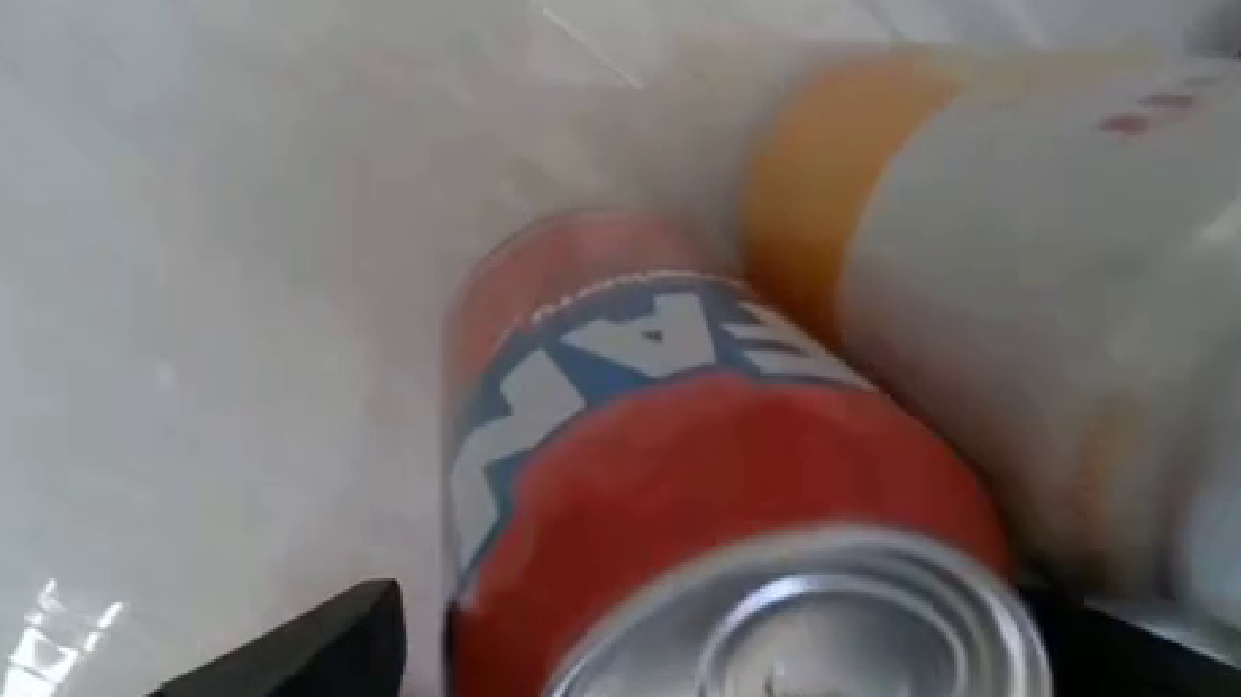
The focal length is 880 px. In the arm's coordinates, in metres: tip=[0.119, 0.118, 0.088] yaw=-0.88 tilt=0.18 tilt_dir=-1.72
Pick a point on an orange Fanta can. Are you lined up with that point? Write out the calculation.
Orange Fanta can: at (1009, 255)
Going straight down, the gripper lands at: (713, 616)
Gap right in the picture ≈ 0.037 m
Gap up in the picture ≈ 0.040 m
Picture right, in the arm's axes = (cos(yaw), sin(yaw)) = (cos(-0.88), sin(-0.88)) = (0.637, -0.771)
Picture up, in the arm's axes = (-sin(yaw), cos(yaw)) = (0.771, 0.637)
Move = gap right × picture right + gap up × picture up = 0.037 × (0.637, -0.771) + 0.040 × (0.771, 0.637) = (0.054, -0.003) m
New position = tip + move = (0.119, 0.118) + (0.054, -0.003) = (0.173, 0.115) m
Length of the move = √(0.054² + (-0.003)²) = 0.054 m
Lined up (within 0.02 m)? 0.054 ≥ 0.02, so no
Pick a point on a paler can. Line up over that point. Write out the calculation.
Paler can: at (1172, 282)
Going straight down, the gripper lands at: (713, 616)
Gap right in the picture ≈ 0.043 m
Gap up in the picture ≈ 0.043 m
Picture right, in the arm's axes = (cos(yaw), sin(yaw)) = (cos(-0.88), sin(-0.88)) = (0.637, -0.771)
Picture up, in the arm's axes = (-sin(yaw), cos(yaw)) = (0.771, 0.637)
Move = gap right × picture right + gap up × picture up = 0.043 × (0.637, -0.771) + 0.043 × (0.771, 0.637) = (0.061, -0.006) m
New position = tip + move = (0.119, 0.118) + (0.061, -0.006) = (0.180, 0.112) m
Length of the move = √(0.061² + (-0.006)²) = 0.061 m
Lined up already (within 0.02 m)? 0.061 ≥ 0.02, so no
